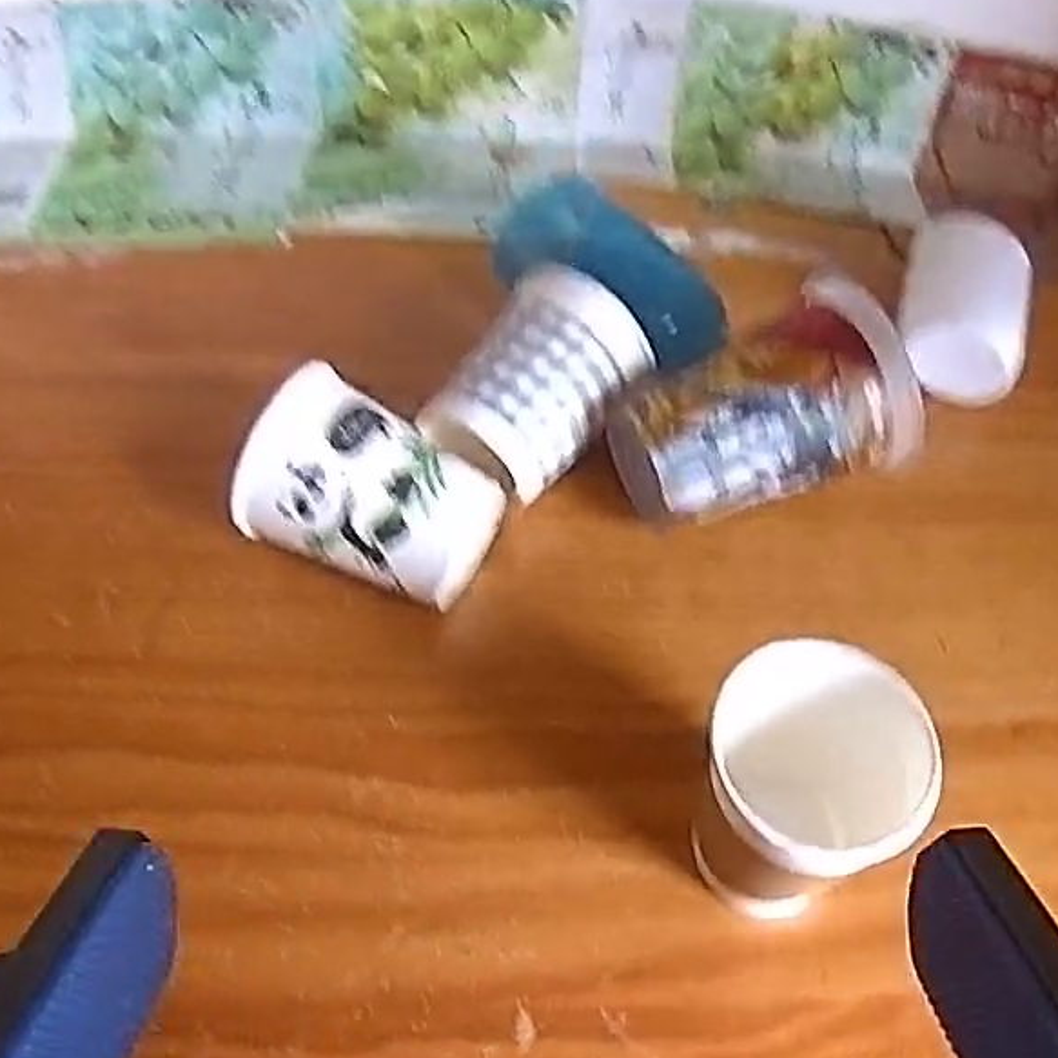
Which direction, right or left as seen by the camera, moves the small white cup @ (342, 487) horizontally farther from the brown-sleeved white paper cup @ (824, 748)? Return JSON.
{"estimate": "left"}

If the robot visits the brown-sleeved white paper cup @ (824, 748) first and then the small white cup @ (342, 487), which way does it travel between them, left or right? Return JSON.
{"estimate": "left"}

